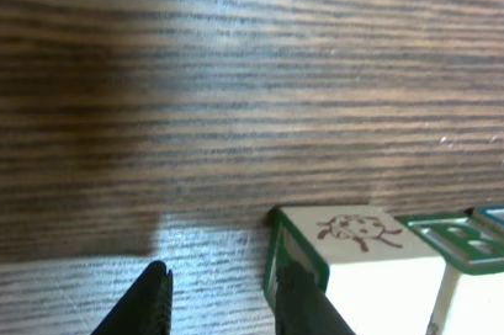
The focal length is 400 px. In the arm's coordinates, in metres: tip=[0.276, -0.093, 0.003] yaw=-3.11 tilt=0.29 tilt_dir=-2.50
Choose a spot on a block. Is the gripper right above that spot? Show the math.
Block: pixel (373, 265)
Going straight down, the gripper lands at: (202, 250)
Error right in the image ≈ 0.033 m
Error up in the image ≈ 0.008 m (as if seen from straight overhead; perspective puts the point's pixel below the landing spot)
Image right, in the arm's axes = (cos(yaw), sin(yaw)) = (cos(-3.11), sin(-3.11)) = (-1.000, -0.032)
Image up, in the arm's axes = (-sin(yaw), cos(yaw)) = (0.032, -1.000)
Move = error right × image right + error up × image up = 0.033 × (-1.000, -0.032) + 0.008 × (0.032, -1.000) = (-0.033, -0.009) m
Target = tip + move = (0.276, -0.093) + (-0.033, -0.009) = (0.243, -0.102) m
Distance to move = √((-0.033)² + (-0.009)²) = 0.034 m
Lined up (within 0.02 m)? 0.034 ≥ 0.02, so no
